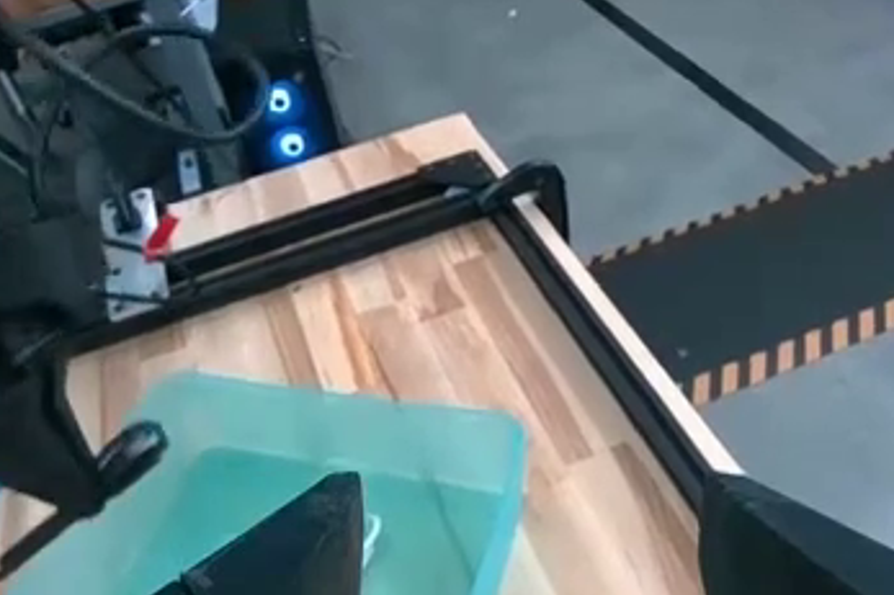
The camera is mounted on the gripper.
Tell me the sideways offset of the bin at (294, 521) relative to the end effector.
0.029 m to the left

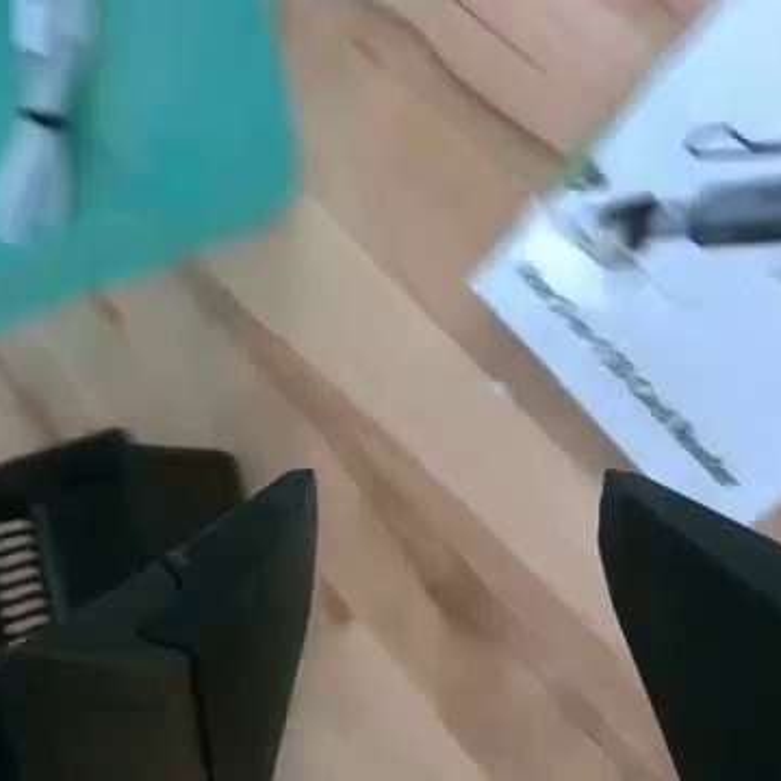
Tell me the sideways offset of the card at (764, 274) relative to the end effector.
0.062 m to the right

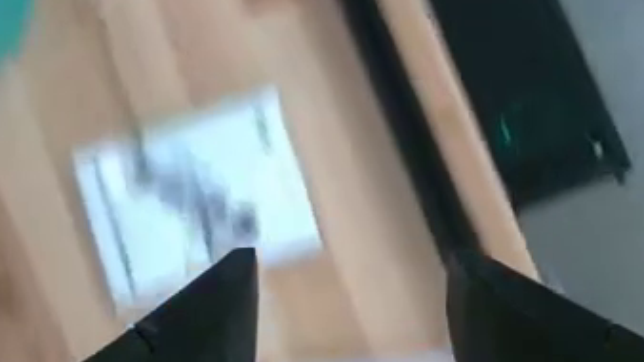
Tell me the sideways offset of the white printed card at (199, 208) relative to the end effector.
0.066 m to the left

